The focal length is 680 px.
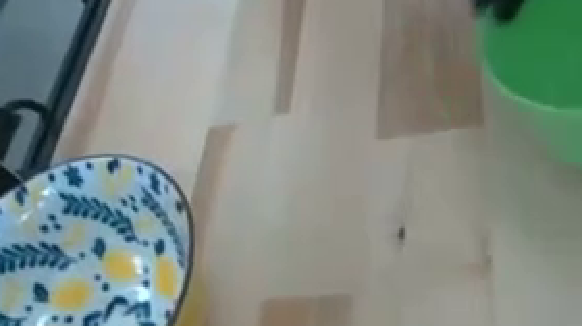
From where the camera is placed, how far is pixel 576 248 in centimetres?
23.2

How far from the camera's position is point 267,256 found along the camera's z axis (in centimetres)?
28.0

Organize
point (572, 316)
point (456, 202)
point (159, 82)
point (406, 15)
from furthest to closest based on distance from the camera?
1. point (159, 82)
2. point (406, 15)
3. point (456, 202)
4. point (572, 316)

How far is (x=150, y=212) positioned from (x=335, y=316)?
0.082 meters

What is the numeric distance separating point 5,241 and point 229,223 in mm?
93

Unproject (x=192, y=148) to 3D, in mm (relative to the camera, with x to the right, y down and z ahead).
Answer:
(-49, -6, 340)

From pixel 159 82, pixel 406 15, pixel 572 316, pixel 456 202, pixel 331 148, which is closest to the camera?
pixel 572 316

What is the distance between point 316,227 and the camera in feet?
0.919

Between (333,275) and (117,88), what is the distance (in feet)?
0.642

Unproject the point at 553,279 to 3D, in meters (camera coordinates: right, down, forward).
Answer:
(0.090, 0.040, 0.228)

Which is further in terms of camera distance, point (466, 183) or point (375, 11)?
point (375, 11)

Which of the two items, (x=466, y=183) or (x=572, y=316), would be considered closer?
(x=572, y=316)

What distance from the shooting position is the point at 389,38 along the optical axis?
0.335m

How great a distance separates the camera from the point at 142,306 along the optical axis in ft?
0.895

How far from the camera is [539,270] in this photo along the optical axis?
23.1 centimetres

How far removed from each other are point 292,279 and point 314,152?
0.064m

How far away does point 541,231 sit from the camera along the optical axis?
241 mm

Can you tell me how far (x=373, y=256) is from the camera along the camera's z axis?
26.1 cm

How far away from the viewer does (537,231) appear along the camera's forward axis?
9.50 inches

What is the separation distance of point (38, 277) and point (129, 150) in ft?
0.308

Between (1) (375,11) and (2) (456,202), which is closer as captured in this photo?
(2) (456,202)

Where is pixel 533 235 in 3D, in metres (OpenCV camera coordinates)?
(0.087, 0.026, 0.241)

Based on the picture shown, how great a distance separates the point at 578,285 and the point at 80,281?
0.197 metres
